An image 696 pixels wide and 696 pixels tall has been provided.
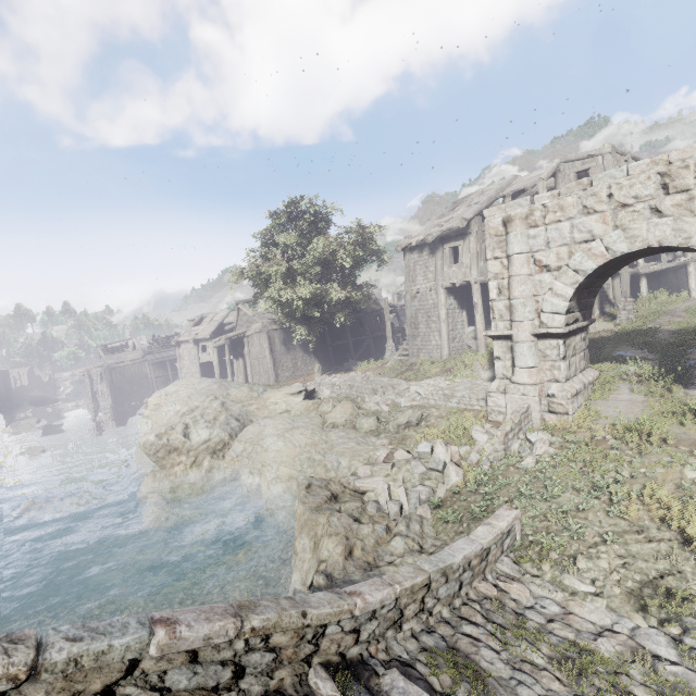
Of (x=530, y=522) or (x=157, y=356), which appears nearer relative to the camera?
(x=530, y=522)

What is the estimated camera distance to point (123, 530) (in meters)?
13.7

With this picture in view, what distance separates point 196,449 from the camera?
14891 mm

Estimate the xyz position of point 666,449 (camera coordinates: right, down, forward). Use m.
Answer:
(6.88, 2.20, 7.53)

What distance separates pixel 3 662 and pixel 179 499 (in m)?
12.9

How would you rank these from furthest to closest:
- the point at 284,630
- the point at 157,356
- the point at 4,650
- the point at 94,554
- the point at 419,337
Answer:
the point at 157,356
the point at 419,337
the point at 94,554
the point at 284,630
the point at 4,650

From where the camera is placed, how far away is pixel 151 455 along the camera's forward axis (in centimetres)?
1443

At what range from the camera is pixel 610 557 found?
590 centimetres

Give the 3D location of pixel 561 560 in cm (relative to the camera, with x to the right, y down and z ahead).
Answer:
(373, 371, 607)

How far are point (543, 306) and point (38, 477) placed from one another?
30.5 m

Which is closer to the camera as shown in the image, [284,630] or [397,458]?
[284,630]

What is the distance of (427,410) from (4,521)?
20.0m

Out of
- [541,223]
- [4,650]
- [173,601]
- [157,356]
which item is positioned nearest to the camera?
[4,650]

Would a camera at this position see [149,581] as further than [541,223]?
Yes

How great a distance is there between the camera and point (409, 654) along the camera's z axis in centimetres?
421

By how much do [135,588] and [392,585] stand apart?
8.83 metres

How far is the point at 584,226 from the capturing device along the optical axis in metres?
8.84

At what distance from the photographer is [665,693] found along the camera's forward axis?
13.0ft

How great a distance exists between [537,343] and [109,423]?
42.8 metres

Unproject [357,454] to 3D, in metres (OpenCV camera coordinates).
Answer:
(0.29, 3.38, 11.08)

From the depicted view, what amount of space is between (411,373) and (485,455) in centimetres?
1020

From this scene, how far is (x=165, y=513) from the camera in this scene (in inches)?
504

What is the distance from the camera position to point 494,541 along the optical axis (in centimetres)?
603
